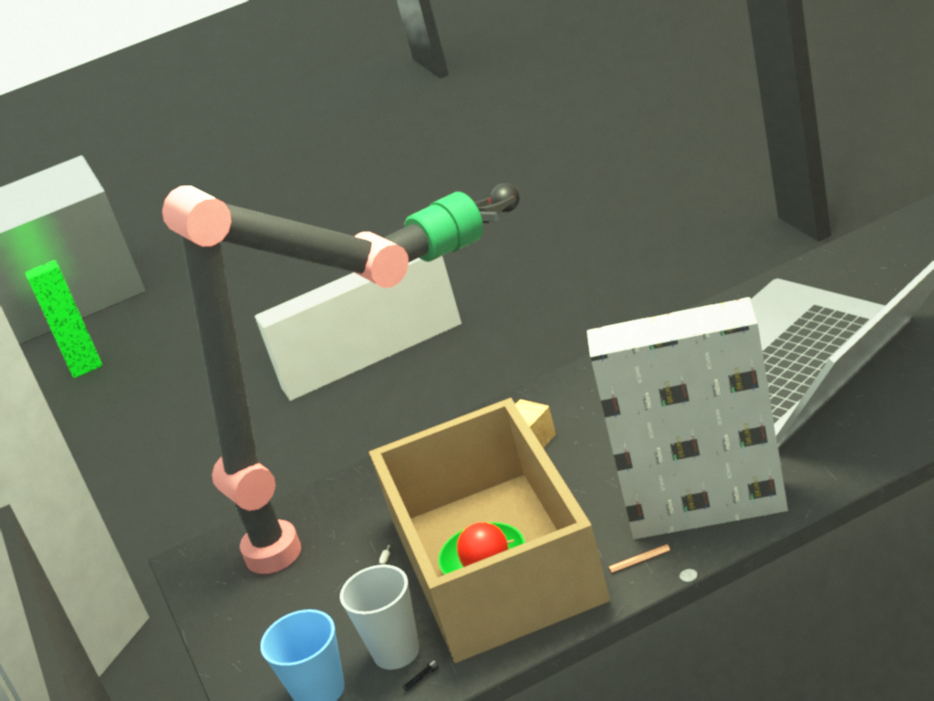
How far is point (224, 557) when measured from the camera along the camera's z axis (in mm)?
2060

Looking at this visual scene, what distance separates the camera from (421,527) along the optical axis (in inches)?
79.03

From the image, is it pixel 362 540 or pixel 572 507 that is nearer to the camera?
pixel 572 507

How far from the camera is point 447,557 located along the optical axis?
191.6 cm

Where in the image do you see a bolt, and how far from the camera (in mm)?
[421, 674], 1771 mm

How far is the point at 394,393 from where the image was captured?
3.448 meters

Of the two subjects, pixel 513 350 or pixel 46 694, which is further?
pixel 513 350

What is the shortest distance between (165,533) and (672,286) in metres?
1.288

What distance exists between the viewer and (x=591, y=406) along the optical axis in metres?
2.147

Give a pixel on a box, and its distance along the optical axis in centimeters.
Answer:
(690,417), 178.9 centimeters

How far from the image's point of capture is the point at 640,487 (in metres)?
1.846

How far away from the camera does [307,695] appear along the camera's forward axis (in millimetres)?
1757

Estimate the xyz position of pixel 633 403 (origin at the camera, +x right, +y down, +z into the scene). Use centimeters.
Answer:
(19.6, 6.3, 177.8)

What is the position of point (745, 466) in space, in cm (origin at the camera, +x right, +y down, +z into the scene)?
(33.7, 14.0, 182.9)

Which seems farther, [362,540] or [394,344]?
[394,344]

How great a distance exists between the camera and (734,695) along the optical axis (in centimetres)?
246.7

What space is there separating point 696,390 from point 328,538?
1.864 ft

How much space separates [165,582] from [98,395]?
1.799m

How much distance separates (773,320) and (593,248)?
1.604 metres
